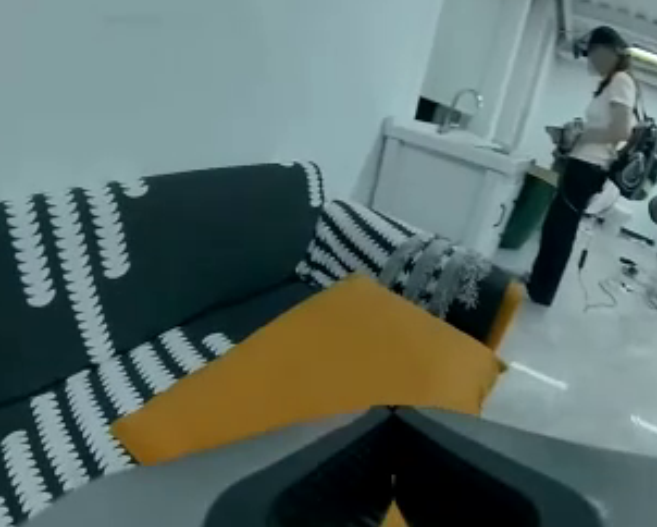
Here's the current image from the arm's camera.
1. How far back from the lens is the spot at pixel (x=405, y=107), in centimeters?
That's 122.7 centimeters.
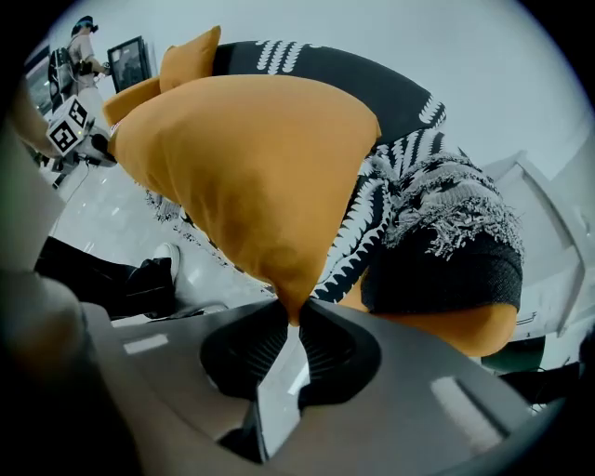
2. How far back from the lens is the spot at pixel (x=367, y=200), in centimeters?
That's 25.6 centimeters.
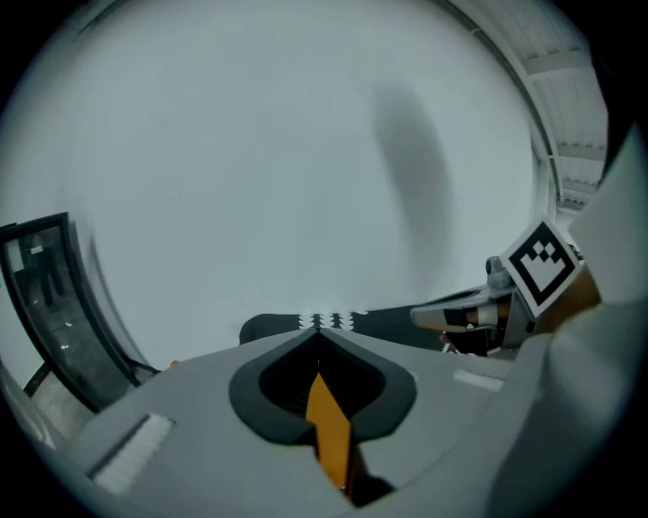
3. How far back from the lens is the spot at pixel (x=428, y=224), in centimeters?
That's 47.7 centimeters.
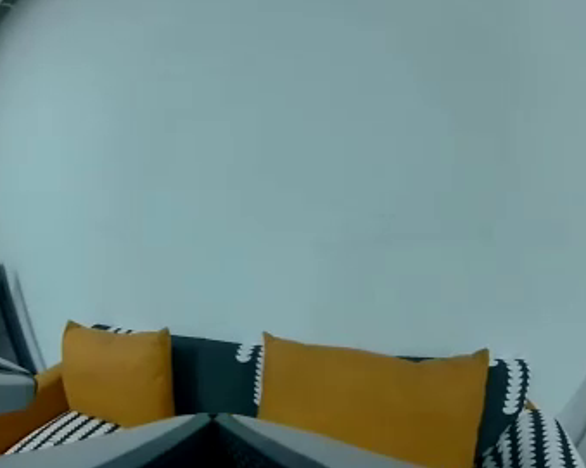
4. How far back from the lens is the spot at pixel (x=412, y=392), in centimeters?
That's 46.3 centimeters.
